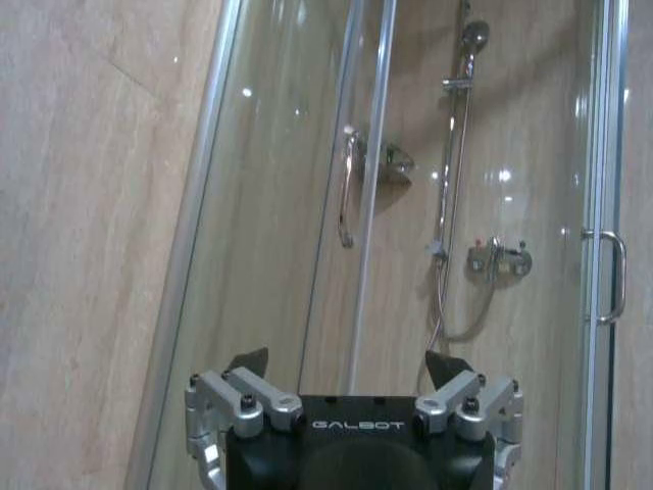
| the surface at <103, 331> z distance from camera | 56.1 cm |
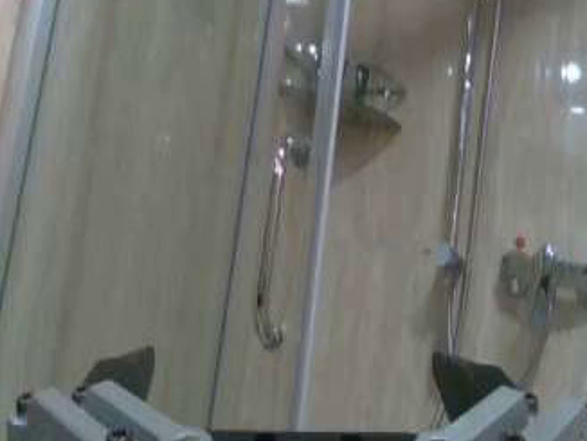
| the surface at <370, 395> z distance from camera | 114.5 cm |
